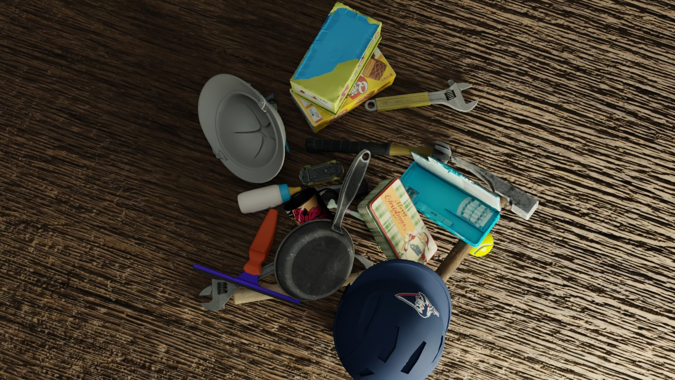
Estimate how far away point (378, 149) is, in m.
1.098
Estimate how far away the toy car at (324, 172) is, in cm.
113.2
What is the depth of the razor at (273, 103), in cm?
115.1
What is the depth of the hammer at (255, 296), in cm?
109.9
